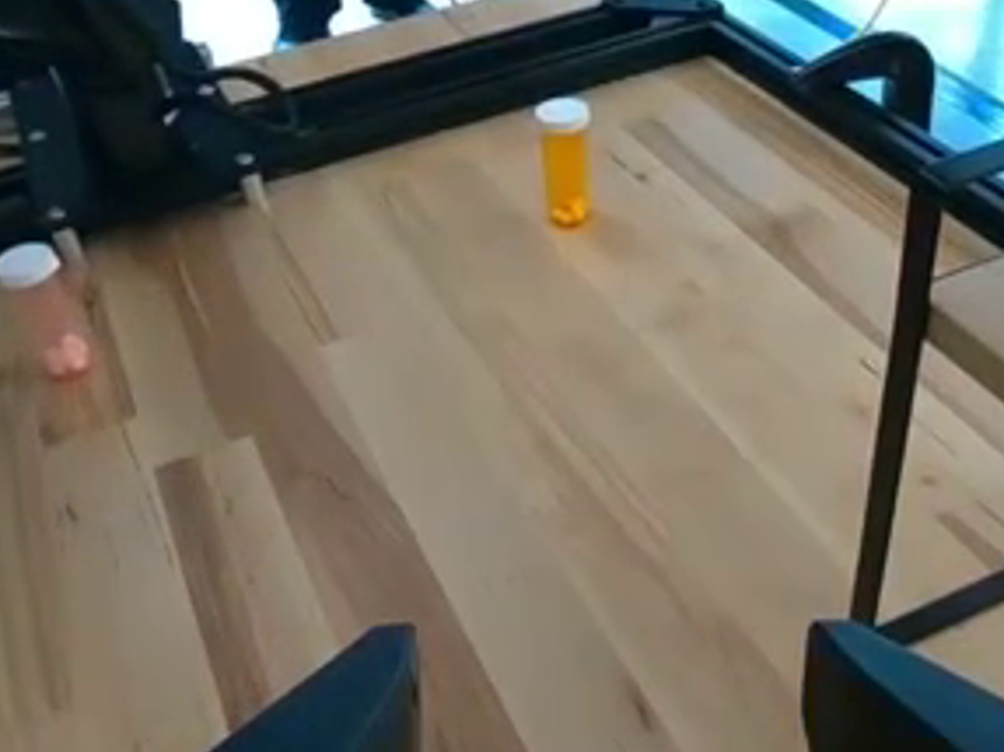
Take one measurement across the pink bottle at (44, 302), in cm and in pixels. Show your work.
Actual span ≈ 6.4 cm
Endpoints: (15, 246), (81, 373)
Span in the image = √((81 - 15)² + (373 - 246)²) = 143 px
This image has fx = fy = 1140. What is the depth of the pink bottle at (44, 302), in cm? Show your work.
Depth = focal length × actual span / span in the image = 1140 × 6.4 / 143 = 51.0 cm
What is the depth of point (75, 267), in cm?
60.3
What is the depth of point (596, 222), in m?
0.593
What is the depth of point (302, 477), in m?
0.470
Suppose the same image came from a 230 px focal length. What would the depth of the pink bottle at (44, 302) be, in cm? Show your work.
Depth = focal length × actual span / span in the image = 230 × 6.4 / 143 = 10.3 cm
